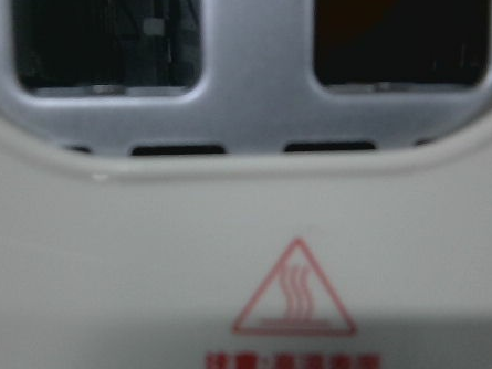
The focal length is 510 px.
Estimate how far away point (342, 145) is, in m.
0.077
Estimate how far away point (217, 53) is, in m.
0.074
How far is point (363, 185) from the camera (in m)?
0.074
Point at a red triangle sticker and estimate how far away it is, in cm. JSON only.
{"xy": [296, 302], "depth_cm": 7.4}
